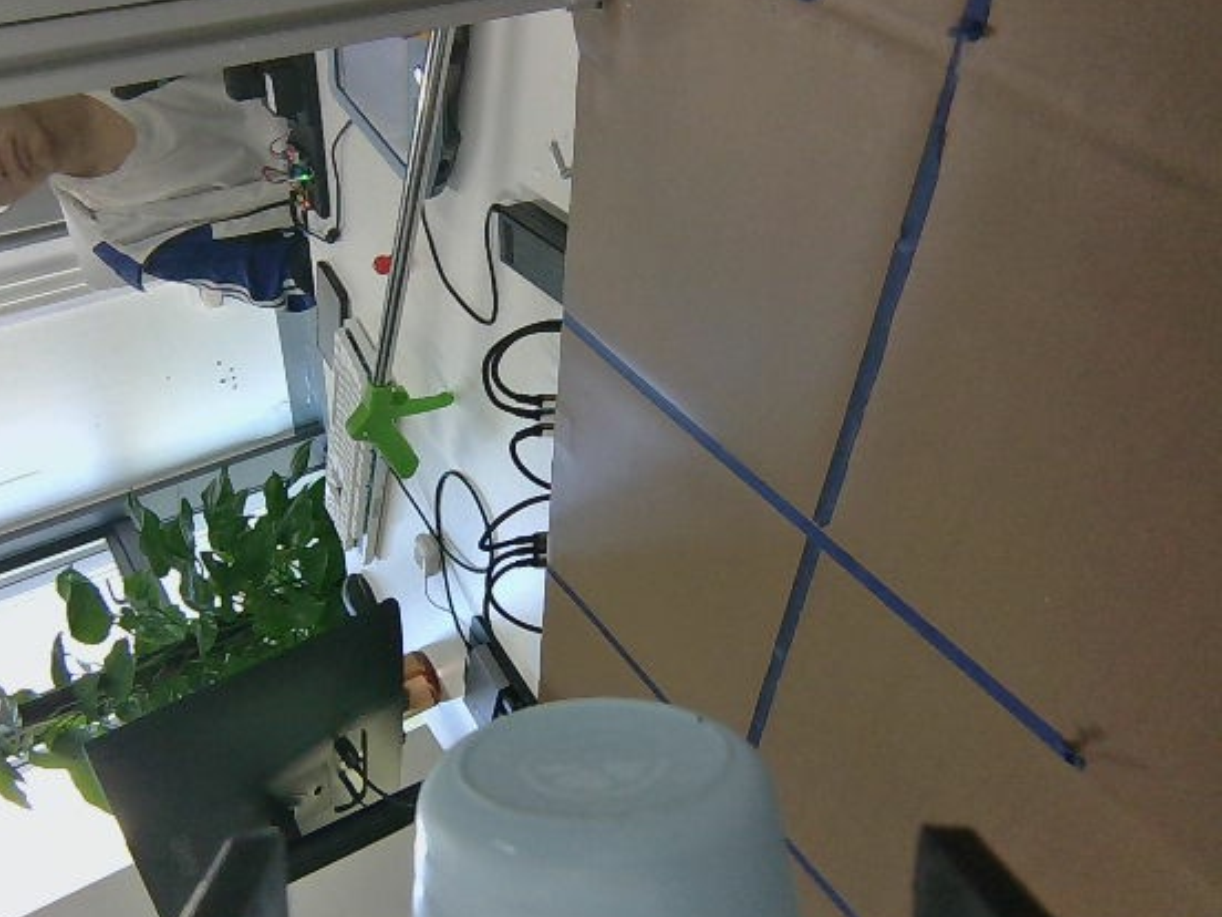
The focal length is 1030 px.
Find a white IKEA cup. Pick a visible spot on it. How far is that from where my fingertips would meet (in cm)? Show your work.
Where the fingertips would meet: at (593, 853), depth ≈ 16.0 cm
White IKEA cup: at (605, 860), depth ≈ 14.2 cm
Forward = object depth - fingertip depth = 14.2 - 16.0 = -1.8 cm
Right of the fingertips ≈ 0.0 cm
Down from the fingertips ≈ -0.6 cm
Total distance = sqrt(forward^2 + right^2 + down^2) = sqrt((-1.8)^2 + 0.0^2 + (-0.6)^2) = 1.9 cm
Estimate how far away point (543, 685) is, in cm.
94.5
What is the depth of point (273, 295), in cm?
167.9
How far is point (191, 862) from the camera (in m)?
1.10
